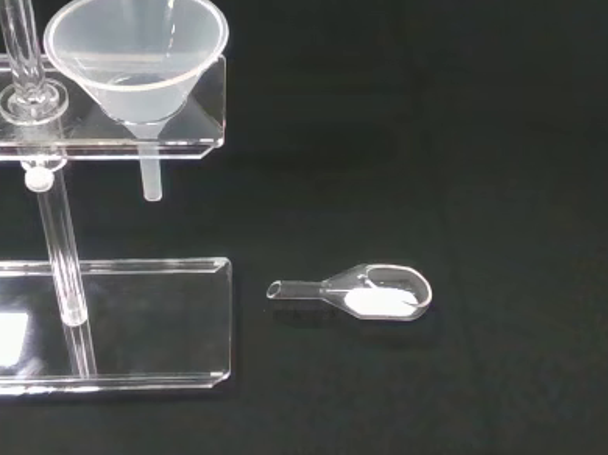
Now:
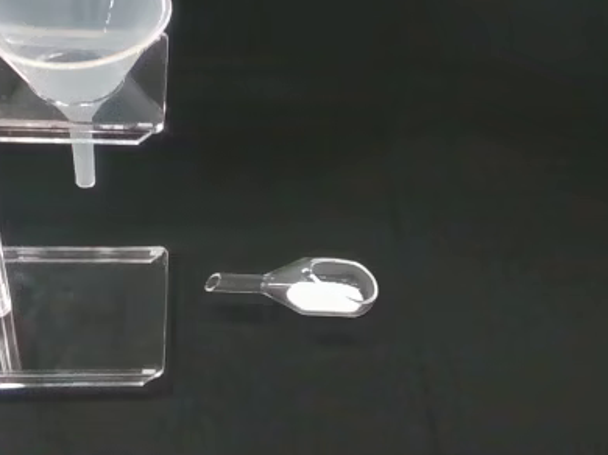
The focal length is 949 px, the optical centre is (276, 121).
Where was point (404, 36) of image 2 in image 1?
[452, 49]
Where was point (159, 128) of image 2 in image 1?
[220, 143]
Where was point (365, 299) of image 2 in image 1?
[420, 303]
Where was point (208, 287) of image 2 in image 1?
[269, 294]
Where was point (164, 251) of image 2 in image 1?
[227, 261]
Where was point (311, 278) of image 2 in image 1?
[367, 283]
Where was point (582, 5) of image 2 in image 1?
out of view
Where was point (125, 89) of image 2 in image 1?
[187, 108]
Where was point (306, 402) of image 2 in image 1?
[366, 401]
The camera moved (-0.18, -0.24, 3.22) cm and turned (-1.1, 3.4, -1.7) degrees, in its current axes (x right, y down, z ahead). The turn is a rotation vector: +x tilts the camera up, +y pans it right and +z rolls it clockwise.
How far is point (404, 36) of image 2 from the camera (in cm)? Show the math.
In image 1: (452, 49)
Lens distortion: small
Corrected for the turn = (452, 49) rotated by (1.1, -3.4, 1.7) degrees = (397, 36)
Parallax in x = 397 - 404 = -7 px, too small to triangulate
Depth by eye: about 82.0 cm
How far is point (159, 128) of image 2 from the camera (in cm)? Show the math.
In image 1: (220, 143)
Lens distortion: small
Corrected for the turn = (220, 143) rotated by (1.1, -3.4, 1.7) degrees = (163, 122)
Parallax in y = 122 - 128 = -6 px, too small to triangulate
Depth by eye: about 42.9 cm
